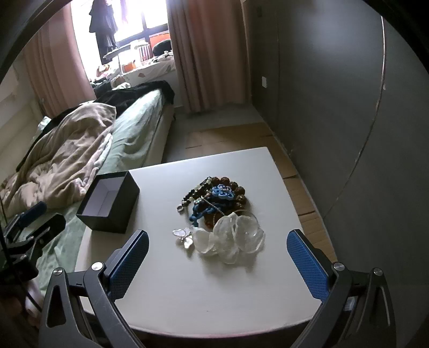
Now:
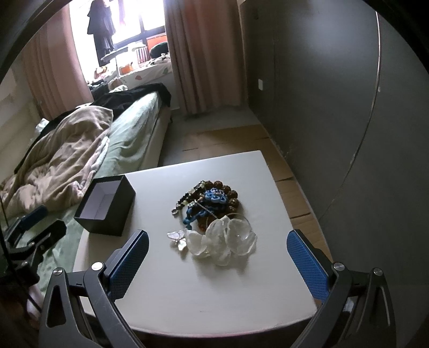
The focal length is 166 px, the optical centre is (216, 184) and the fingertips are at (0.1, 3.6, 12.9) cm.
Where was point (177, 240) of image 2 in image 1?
[183, 238]
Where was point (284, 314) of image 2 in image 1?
[291, 315]
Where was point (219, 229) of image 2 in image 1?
[226, 226]
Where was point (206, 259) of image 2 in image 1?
[213, 257]
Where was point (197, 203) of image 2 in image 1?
[204, 199]
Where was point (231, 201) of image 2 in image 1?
[239, 198]
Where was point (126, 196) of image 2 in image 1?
[130, 193]
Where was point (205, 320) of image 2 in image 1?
[211, 320]
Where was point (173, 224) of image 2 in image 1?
[178, 221]
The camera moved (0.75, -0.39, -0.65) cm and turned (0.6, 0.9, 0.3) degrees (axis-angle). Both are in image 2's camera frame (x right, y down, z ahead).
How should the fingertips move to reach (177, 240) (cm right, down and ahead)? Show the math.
In image 1: (183, 238)
Lens distortion: small
With the camera's turn undone = (183, 238) rotated by (-0.6, -0.9, -0.3) degrees = (180, 240)
Parallax in x = 180 - 177 = 3 px, too small to triangulate
Depth by eye ≈ 25.5 cm
Right of the camera ≈ -6.4 cm
Down from the camera ≈ 9.2 cm
From the fingertips = (right, down, depth) - fingertips = (-6.4, 9.2, 25.5) - (0.1, 3.6, 12.9) = (-6.5, 5.6, 12.6) cm
Between the fingers? no
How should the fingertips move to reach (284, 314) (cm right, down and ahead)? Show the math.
In image 1: (291, 315)
Lens distortion: too large to triangulate
Depth by eye ≈ 15.6 cm
Right of the camera ≈ 9.1 cm
Down from the camera ≈ 17.5 cm
From the fingertips = (right, down, depth) - fingertips = (9.1, 17.5, 15.6) - (0.1, 3.6, 12.9) = (9.0, 13.9, 2.7) cm
Between the fingers? no
